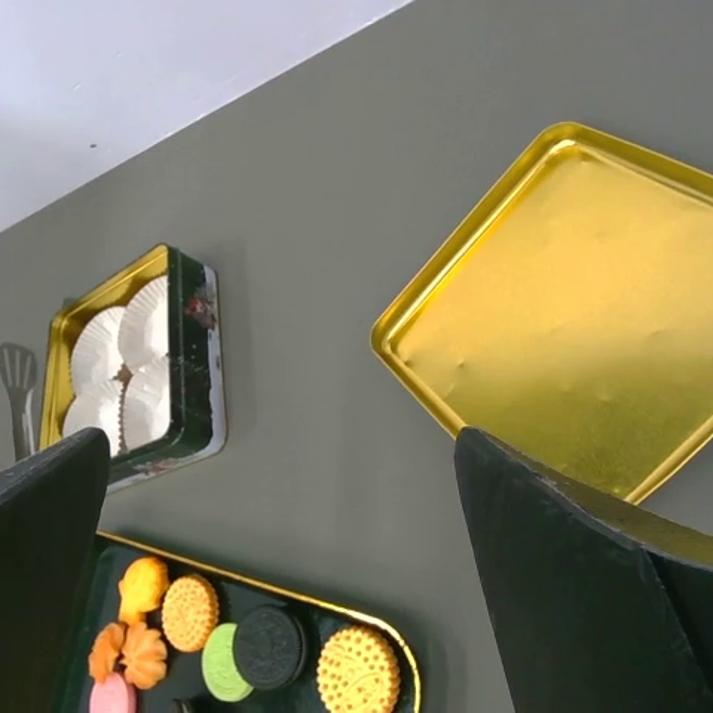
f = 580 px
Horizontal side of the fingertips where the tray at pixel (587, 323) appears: right
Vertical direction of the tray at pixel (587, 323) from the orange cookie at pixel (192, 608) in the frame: up
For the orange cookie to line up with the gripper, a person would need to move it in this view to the right.
